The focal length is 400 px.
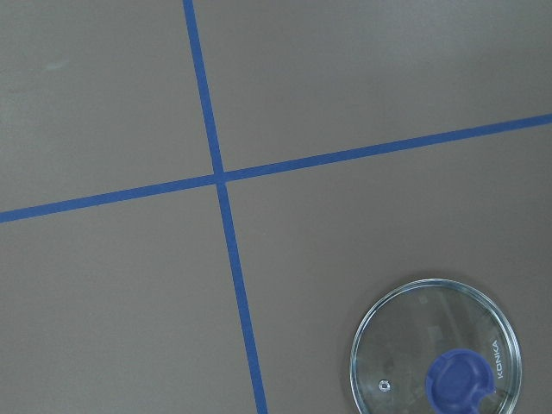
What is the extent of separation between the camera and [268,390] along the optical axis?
0.40 meters

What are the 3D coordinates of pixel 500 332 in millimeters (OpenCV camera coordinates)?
(230, 127, 409)

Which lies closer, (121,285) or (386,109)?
(121,285)

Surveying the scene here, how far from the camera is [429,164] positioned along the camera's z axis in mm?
421

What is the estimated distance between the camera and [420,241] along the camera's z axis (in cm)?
41.5

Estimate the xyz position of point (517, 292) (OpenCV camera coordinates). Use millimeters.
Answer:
(251, 88, 416)

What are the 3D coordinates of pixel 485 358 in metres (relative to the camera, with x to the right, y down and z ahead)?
(0.213, 0.153, 0.407)

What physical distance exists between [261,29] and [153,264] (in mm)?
268

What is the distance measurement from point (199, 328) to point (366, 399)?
18.1 cm

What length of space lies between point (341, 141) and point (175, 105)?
6.90 inches

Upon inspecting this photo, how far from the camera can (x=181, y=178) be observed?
0.41 m

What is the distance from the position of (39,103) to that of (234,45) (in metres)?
0.21

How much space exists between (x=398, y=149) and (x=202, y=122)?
8.12 inches

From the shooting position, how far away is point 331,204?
0.41 metres

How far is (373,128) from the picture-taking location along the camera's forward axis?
42.1 centimetres

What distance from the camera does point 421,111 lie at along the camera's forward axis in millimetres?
425

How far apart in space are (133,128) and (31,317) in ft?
0.70

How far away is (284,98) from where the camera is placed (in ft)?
1.37

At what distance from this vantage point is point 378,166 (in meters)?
0.42
